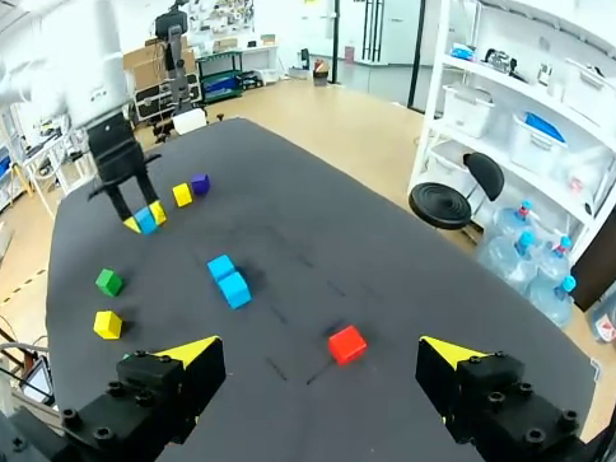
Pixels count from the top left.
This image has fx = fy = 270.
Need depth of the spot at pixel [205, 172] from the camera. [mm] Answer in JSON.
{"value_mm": 591}
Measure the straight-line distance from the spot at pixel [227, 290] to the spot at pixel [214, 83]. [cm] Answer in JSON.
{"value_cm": 401.7}
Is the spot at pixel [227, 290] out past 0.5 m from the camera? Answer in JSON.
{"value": false}
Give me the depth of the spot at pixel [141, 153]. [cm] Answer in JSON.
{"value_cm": 30.8}
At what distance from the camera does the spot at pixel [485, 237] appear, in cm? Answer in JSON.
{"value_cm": 109.4}
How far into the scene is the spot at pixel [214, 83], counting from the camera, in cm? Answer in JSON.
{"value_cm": 337.7}
